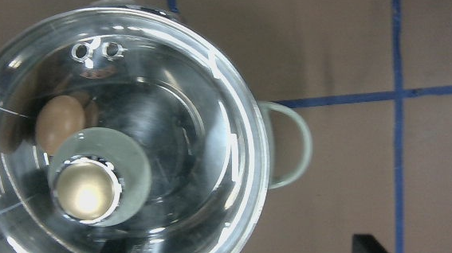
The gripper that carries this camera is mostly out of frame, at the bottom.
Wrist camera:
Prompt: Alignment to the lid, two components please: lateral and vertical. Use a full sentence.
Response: To point right at the lid, I need to shift 4.7 cm to the left and 6.9 cm up.

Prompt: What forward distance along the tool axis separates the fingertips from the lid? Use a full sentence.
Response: Along where the gripper points, the separation between its tips and the lid is 20.5 cm.

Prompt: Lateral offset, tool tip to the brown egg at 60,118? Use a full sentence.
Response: The lateral offset of the brown egg at 60,118 from the gripper fingertips is 15.0 cm to the left.

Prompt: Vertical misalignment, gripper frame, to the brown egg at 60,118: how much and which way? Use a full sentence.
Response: In the wrist camera image, the vertical offset of the brown egg at 60,118 from the gripper's pointing line is 3.5 cm up.

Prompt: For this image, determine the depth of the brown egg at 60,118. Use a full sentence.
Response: The z-distance from the camera to the brown egg at 60,118 is 34.2 cm.

